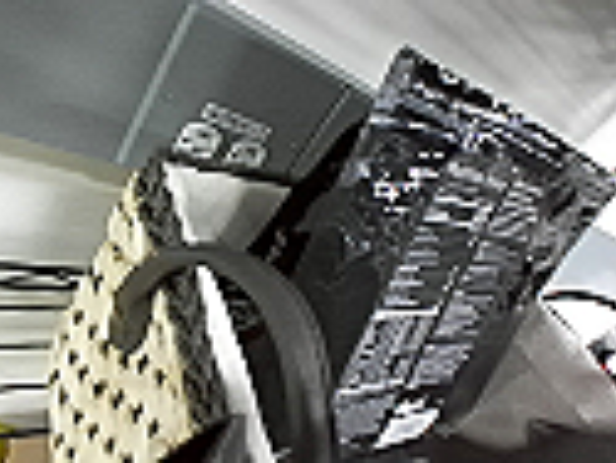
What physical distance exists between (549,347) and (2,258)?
1.637 ft

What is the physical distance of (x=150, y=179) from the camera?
0.725 feet

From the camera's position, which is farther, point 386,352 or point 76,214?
point 76,214

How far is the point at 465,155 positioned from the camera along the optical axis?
252 millimetres

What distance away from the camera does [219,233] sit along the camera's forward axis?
0.287 meters

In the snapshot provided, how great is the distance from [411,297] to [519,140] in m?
0.117

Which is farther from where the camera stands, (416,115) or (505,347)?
(505,347)

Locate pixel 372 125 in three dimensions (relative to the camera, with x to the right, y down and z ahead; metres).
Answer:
(0.030, -0.050, 0.210)

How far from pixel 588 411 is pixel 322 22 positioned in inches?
15.52

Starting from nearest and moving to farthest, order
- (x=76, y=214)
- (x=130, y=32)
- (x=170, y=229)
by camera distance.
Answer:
(x=170, y=229)
(x=130, y=32)
(x=76, y=214)

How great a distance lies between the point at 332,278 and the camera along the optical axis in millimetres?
251

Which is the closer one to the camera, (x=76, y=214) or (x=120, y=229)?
(x=120, y=229)

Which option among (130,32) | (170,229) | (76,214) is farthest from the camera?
(76,214)

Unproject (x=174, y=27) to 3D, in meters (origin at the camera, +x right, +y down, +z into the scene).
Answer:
(-0.082, -0.125, 0.272)

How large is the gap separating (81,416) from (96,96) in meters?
0.194

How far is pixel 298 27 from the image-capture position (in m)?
0.352

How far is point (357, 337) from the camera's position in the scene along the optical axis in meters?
0.269

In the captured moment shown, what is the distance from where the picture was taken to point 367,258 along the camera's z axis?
0.820 feet

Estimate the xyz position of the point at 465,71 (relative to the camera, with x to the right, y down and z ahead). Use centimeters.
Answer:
(15.8, -16.0, 44.9)

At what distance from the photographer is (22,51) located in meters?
0.249

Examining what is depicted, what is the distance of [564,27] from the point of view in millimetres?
453

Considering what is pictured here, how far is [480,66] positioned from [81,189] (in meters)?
0.395

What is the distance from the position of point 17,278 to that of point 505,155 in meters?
0.419
